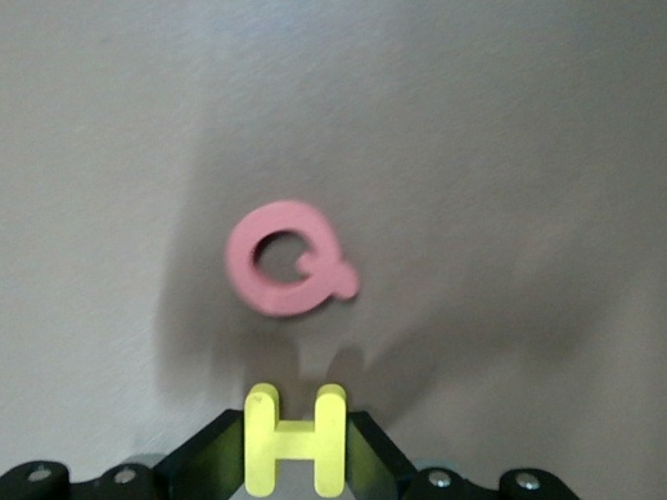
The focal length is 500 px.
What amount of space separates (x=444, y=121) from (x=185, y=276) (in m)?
0.088

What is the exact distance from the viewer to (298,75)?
0.139 meters

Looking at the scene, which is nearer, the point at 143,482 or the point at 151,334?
the point at 143,482

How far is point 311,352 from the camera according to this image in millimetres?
152

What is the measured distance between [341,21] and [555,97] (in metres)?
0.063

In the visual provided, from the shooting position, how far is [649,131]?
140 millimetres

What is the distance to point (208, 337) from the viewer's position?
5.99 inches

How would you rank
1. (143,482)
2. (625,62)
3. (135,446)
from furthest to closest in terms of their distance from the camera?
(135,446)
(625,62)
(143,482)

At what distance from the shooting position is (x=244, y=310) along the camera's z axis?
150 millimetres

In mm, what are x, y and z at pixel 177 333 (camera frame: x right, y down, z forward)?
(-48, 26, 152)

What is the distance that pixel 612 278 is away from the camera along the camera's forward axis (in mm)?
147

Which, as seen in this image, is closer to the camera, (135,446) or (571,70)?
(571,70)

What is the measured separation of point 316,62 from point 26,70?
3.27 inches

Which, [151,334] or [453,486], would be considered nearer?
[453,486]

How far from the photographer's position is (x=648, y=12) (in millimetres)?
135

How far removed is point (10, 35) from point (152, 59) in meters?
0.041

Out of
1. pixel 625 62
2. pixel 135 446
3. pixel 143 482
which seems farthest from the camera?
pixel 135 446

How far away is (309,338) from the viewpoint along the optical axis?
0.151 meters

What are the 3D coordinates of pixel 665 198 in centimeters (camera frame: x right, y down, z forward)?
(9.5, -1.5, 14.3)

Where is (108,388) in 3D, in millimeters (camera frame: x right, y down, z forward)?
(-71, 44, 156)

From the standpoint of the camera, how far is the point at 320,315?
0.150m

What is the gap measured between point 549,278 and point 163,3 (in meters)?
0.135

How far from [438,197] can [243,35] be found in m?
0.071
